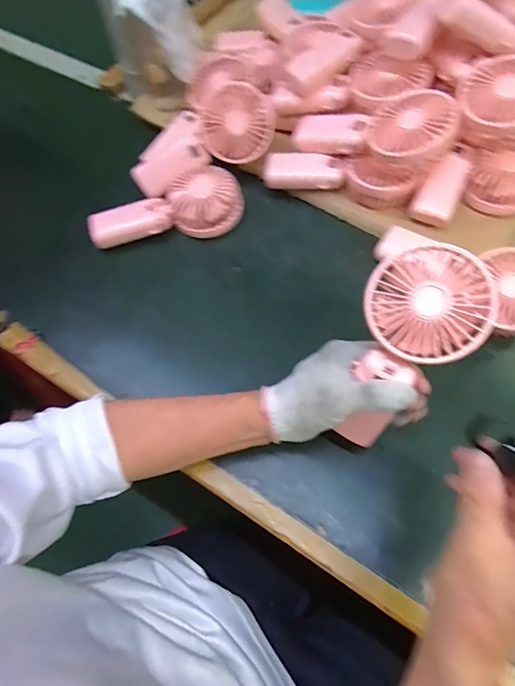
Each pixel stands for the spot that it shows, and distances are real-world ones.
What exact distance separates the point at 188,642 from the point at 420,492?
259 millimetres

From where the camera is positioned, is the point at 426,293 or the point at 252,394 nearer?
the point at 426,293

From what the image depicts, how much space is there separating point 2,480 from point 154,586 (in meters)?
0.219

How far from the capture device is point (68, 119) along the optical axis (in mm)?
678

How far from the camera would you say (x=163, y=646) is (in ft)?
1.188

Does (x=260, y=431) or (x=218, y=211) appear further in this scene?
(x=218, y=211)

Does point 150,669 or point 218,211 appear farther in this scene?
point 218,211

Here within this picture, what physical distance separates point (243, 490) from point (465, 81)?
475 millimetres

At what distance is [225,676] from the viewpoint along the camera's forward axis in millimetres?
376

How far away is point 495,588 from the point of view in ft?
0.772

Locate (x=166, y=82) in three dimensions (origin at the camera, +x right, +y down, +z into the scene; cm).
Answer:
(-12.1, -34.7, 54.5)

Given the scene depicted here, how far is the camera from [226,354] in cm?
61.7

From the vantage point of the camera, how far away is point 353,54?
0.487 meters

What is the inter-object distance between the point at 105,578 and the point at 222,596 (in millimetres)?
125

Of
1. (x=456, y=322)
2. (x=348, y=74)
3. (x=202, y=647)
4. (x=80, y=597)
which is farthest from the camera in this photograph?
(x=348, y=74)

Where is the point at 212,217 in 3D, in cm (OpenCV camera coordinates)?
(-5.5, -15.4, 50.2)

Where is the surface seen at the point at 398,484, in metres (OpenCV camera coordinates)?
(0.134, 0.135, 0.391)

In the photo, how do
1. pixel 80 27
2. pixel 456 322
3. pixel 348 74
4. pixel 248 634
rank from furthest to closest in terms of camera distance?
pixel 80 27 > pixel 348 74 > pixel 248 634 > pixel 456 322

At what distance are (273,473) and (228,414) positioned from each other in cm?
8.5

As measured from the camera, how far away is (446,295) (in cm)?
29.5

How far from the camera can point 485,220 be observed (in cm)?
47.9

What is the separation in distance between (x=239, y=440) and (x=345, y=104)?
418 millimetres

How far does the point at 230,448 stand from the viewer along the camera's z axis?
0.369m
